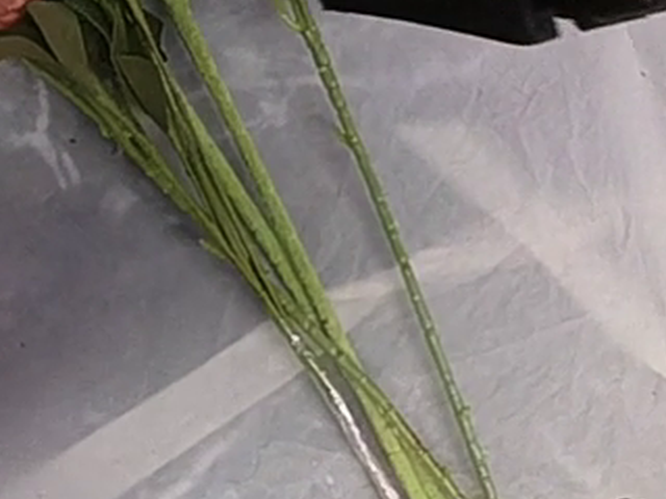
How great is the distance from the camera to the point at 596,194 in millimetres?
329

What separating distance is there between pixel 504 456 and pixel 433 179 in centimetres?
12.2

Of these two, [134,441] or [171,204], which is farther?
[171,204]

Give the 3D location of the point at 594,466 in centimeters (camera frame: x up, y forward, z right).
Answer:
(-9.8, 29.6, 11.6)

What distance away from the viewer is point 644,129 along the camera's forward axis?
34.7 centimetres

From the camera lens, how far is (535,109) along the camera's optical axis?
1.086 ft

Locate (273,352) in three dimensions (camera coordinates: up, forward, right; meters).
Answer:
(-0.039, 0.272, -0.022)

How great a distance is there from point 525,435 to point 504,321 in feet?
0.165

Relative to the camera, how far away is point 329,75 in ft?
0.938

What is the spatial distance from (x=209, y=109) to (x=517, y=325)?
160mm

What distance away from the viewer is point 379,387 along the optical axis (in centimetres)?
27.7

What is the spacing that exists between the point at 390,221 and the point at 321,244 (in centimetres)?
2.9

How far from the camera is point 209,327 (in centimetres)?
26.7

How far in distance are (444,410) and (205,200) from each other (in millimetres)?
127

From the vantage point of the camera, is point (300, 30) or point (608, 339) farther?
point (608, 339)

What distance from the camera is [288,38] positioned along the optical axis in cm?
30.5

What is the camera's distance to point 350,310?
28.2cm

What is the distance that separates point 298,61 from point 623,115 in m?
0.172

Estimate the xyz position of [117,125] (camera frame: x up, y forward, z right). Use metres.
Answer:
(0.044, 0.245, -0.077)

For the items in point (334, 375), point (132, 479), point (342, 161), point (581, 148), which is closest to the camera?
point (132, 479)

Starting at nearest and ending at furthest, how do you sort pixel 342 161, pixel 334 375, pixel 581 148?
1. pixel 334 375
2. pixel 342 161
3. pixel 581 148

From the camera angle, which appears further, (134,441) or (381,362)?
(381,362)

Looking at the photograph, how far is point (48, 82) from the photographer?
0.271 meters
